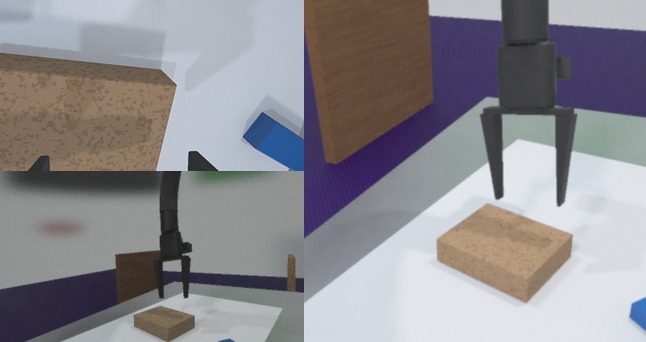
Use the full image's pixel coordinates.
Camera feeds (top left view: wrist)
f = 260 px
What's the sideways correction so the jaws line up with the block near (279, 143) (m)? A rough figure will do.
Right 0.13 metres
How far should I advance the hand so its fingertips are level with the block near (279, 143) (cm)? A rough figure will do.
About 8 centimetres
